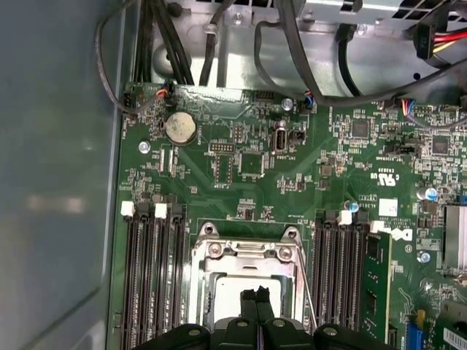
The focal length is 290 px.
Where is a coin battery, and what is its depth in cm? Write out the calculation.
Location: (180, 127)
Edges: (173, 113), (188, 144)
Apparent span = sqrt((188 - 173)^2 + (144 - 113)^2) = 34 px
True span ≈ 2.3 cm
Depth = focal length * true span / apparent span = 290 * 2.3 / 34 = 19.6 cm
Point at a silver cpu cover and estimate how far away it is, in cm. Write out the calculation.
Location: (244, 257)
Edges: (190, 275), (306, 275)
Apparent span = 306 - 190 = 116 px
True span ≈ 7.7 cm
Depth = focal length * true span / apparent span = 290 * 7.7 / 116 = 19.2 cm
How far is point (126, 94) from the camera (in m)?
0.18
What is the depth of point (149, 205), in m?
0.18
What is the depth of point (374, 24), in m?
0.13
